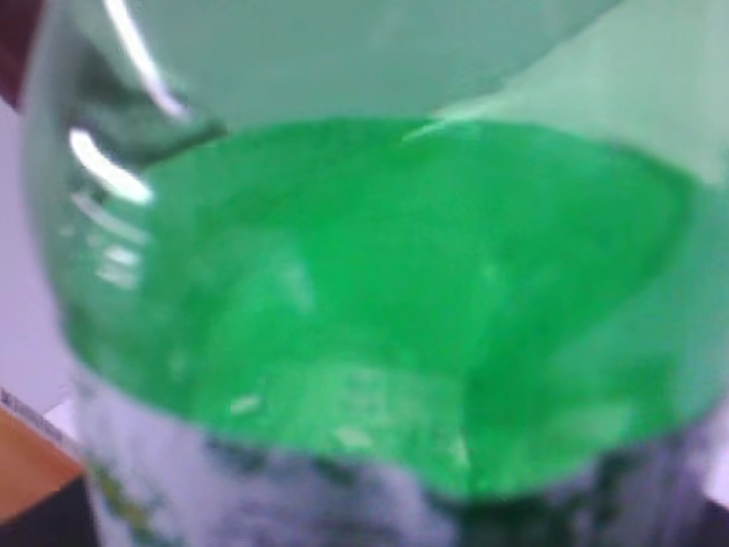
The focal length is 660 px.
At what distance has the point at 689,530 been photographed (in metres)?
0.071

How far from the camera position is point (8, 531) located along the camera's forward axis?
69 millimetres

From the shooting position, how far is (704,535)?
0.069 metres

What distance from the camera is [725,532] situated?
7.0cm

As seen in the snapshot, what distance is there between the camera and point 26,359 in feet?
1.589

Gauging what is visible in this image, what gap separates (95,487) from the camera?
0.268 feet

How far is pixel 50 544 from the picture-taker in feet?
0.219
